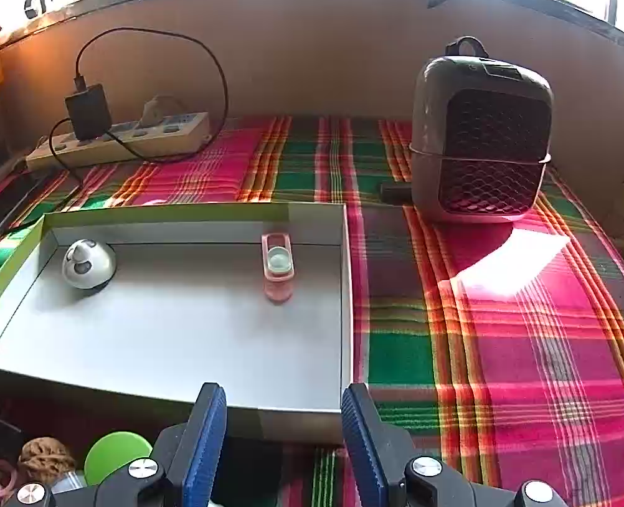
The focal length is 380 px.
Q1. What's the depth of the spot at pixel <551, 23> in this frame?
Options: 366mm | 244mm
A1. 366mm

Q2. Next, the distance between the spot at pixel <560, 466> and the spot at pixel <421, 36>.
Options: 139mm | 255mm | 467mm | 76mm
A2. 467mm

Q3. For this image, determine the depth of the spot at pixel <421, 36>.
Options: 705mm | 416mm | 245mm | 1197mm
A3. 416mm

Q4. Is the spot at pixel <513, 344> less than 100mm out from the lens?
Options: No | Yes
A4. No

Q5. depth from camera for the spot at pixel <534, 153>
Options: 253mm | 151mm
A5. 253mm

